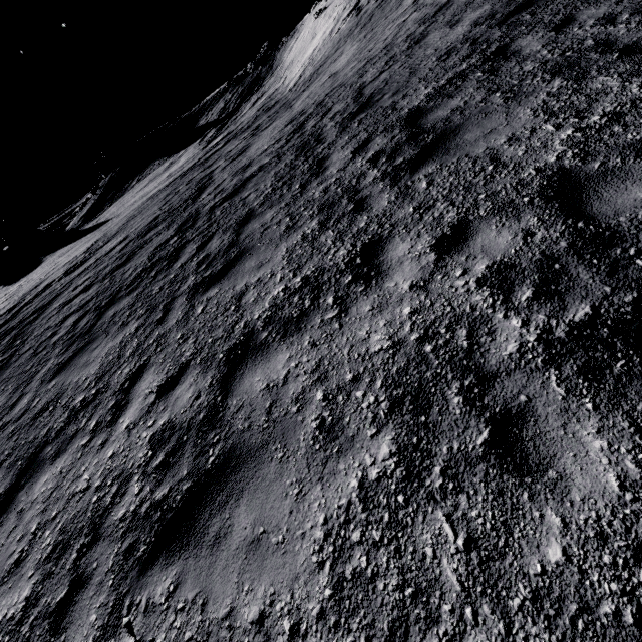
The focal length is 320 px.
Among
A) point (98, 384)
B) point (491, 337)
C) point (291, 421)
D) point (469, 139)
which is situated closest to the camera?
point (491, 337)

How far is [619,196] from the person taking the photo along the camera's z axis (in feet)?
9.70

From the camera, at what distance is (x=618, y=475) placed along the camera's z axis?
177 centimetres

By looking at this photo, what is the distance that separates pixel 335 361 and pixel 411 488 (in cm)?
140

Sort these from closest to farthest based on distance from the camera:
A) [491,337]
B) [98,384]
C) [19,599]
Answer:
[491,337]
[19,599]
[98,384]

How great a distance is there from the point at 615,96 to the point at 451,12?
876 cm

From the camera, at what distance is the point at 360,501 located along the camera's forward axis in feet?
7.63

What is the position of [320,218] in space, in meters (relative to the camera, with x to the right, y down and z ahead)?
(-0.01, -1.79, 5.59)

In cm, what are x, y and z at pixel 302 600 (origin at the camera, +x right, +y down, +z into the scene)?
(-12, 183, 211)

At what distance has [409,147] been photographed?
18.6 ft

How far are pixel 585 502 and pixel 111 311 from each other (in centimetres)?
884

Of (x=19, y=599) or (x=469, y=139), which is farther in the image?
(x=469, y=139)

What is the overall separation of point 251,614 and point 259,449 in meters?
1.17

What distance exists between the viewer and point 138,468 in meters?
3.69

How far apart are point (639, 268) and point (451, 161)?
10.1 feet

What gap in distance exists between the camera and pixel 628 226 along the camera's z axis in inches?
107

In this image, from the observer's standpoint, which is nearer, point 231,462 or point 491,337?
point 491,337

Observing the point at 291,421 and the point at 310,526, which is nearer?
the point at 310,526

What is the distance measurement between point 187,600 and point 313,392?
1.87 meters

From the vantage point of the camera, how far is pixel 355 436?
8.75 ft

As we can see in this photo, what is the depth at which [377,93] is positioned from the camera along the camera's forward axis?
331 inches

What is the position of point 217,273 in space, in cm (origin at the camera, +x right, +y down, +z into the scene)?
(-200, -92, 618)

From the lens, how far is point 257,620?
7.08 ft
